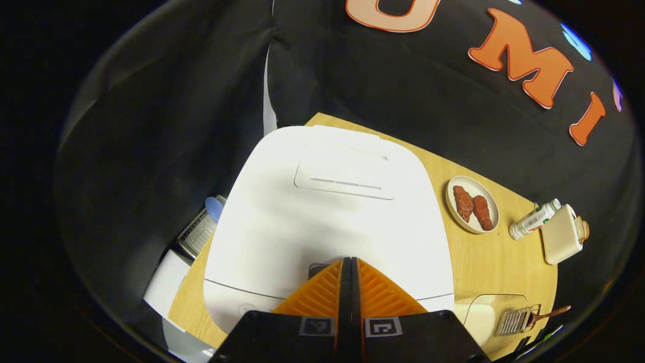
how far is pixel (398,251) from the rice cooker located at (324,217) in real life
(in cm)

roughly 8 cm

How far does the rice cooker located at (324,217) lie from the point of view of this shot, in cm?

roughly 19 cm

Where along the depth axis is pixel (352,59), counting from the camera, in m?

roughly 0.54 m

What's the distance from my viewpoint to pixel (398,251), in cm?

roughly 17 cm

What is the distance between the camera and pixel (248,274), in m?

roughly 0.14 m

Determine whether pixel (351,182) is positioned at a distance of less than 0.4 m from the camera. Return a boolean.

true

